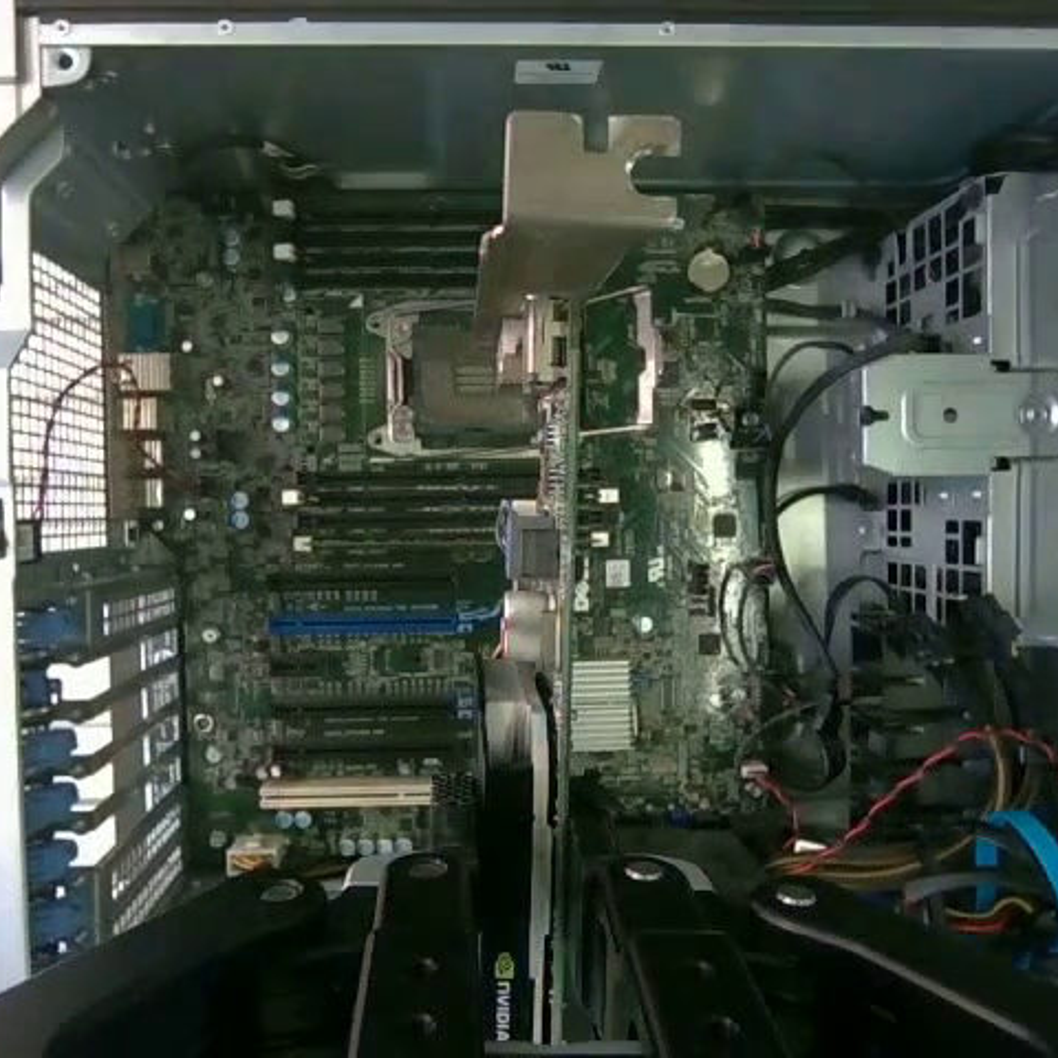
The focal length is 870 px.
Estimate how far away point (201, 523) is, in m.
0.417
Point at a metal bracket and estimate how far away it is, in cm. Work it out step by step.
Location: (951, 413)
Edges: (967, 355), (967, 474)
Size in pixels = 474 − 355 = 119 px
Real size ≈ 4.8 cm
Distance = focal length × real size / size in pixels = 870 × 4.8 / 119 = 35.1 cm
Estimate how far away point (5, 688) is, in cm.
26.8
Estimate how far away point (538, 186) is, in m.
0.111
